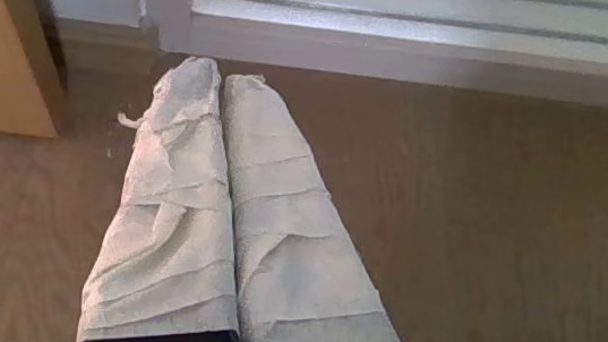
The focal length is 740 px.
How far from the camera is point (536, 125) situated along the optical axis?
0.826 meters

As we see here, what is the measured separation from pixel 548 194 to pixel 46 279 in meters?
0.498

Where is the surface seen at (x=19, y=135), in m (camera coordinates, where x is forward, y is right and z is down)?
(0.719, -0.289, -0.036)

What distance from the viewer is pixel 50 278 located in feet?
2.218

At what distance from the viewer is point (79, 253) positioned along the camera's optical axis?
690mm

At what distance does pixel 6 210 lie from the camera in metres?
0.691

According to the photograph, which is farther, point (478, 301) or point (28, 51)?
point (478, 301)

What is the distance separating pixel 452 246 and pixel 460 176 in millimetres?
75

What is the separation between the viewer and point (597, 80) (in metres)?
0.811

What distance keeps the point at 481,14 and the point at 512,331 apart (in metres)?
0.305

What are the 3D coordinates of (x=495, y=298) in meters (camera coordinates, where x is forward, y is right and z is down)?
(0.748, 0.171, 0.116)

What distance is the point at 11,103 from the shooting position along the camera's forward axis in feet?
2.090

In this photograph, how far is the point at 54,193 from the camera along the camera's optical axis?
70.5cm

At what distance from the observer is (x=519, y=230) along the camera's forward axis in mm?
778

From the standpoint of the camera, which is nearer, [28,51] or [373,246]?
[28,51]

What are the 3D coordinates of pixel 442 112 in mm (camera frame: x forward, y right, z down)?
(814, 138, -63)

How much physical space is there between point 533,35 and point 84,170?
1.519ft

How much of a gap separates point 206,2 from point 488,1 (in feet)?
0.929

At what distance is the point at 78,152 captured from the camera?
72.6 centimetres

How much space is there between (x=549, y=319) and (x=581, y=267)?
63mm
